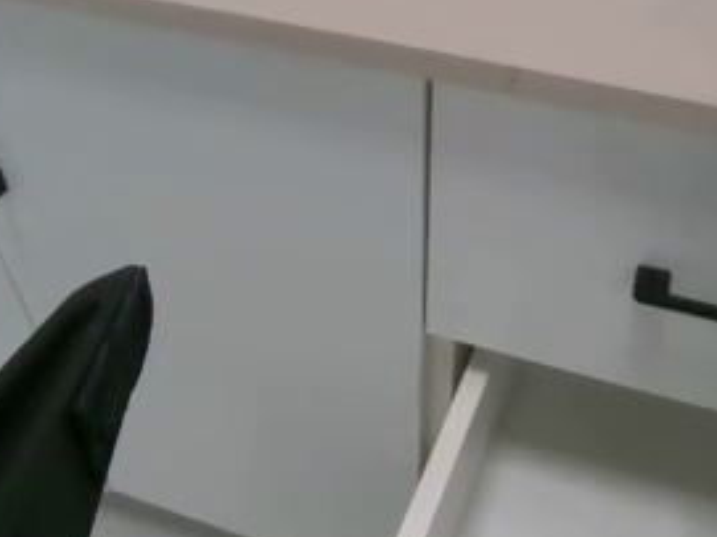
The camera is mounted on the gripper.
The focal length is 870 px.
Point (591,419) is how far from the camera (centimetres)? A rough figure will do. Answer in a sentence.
Relative to the camera, point (591,419) sits at a depth of 76 centimetres.
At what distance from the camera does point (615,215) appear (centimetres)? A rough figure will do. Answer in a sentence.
Point (615,215) sits 50 centimetres from the camera.
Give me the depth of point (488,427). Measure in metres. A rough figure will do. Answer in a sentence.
From where the picture was taken, point (488,427) is about 0.71 metres away.
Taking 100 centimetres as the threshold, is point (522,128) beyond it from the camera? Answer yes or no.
no
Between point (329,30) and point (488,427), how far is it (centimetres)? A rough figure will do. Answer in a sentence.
Point (488,427) and point (329,30) are 37 centimetres apart.
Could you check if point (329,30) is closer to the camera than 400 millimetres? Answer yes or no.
no
